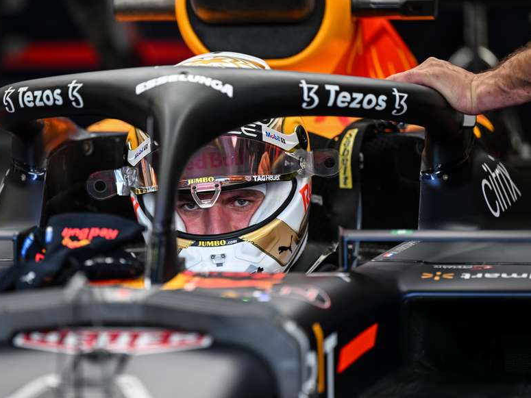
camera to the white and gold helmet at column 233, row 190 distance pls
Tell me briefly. Somewhere near 6.2 ft.
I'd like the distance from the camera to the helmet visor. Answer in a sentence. It's roughly 6.1 ft from the lens.
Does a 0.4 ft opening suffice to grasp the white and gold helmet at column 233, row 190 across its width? No.
